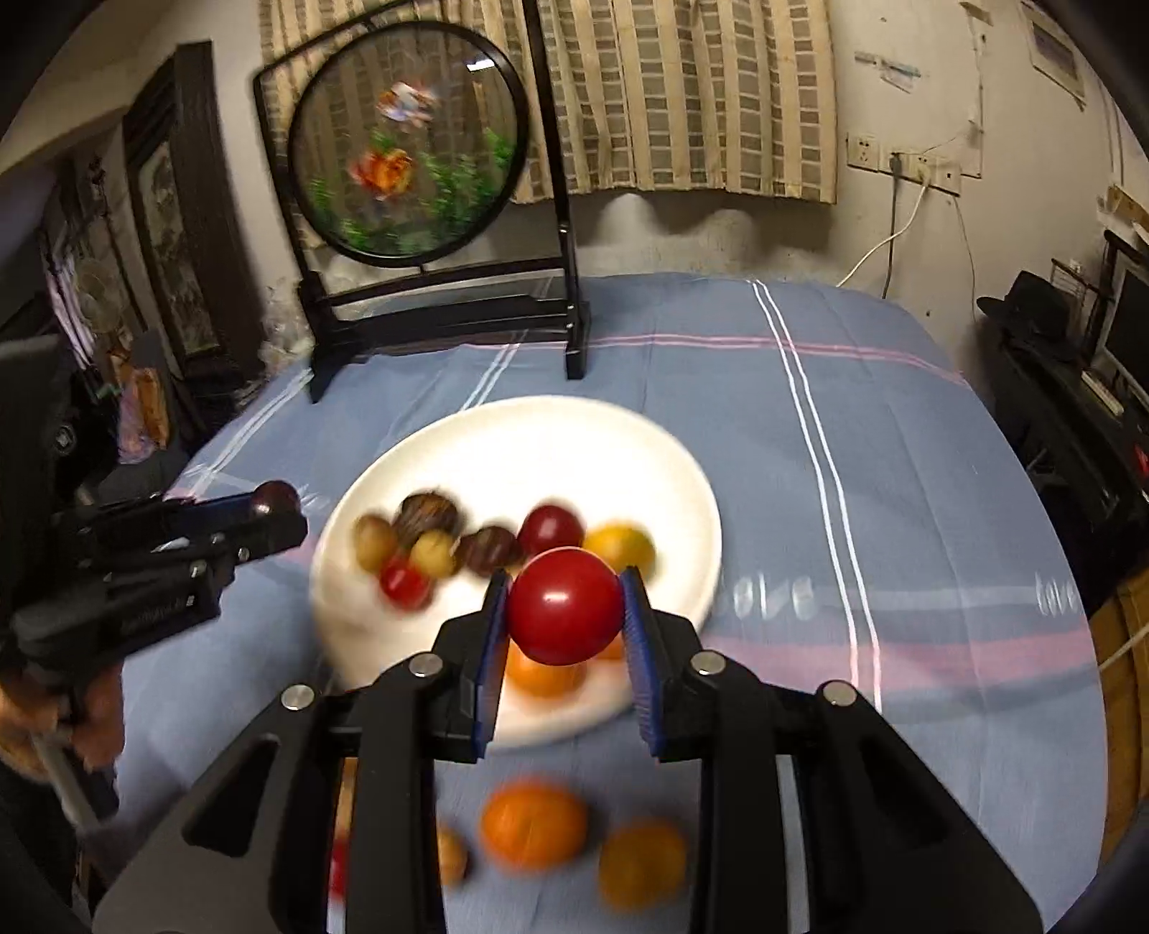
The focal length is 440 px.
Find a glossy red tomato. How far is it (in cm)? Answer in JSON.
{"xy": [566, 604], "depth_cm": 10.1}
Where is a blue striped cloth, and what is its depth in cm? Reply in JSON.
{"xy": [898, 468], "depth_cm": 26.5}
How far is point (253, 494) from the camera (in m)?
0.168
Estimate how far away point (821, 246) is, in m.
0.829
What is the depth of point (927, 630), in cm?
17.7
